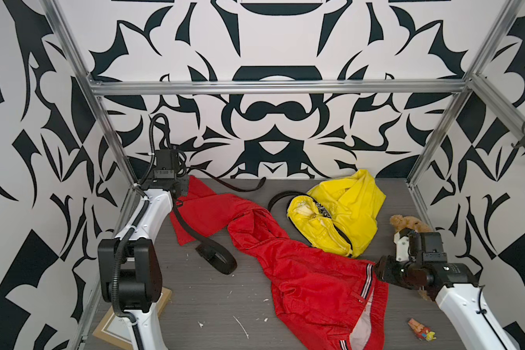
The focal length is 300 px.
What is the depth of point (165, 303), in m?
0.89
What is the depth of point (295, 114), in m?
1.04
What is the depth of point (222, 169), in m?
1.22
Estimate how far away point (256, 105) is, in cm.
99.8
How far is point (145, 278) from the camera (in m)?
0.52
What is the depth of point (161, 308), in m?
0.88
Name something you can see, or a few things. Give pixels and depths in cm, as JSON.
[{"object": "black belt in yellow trousers", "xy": [274, 199], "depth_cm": 113.2}]
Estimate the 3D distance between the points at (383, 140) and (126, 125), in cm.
95.7
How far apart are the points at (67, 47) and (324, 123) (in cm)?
82.6
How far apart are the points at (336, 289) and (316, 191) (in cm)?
38.8
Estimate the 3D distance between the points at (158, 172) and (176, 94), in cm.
37.2
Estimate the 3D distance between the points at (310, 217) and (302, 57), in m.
0.52
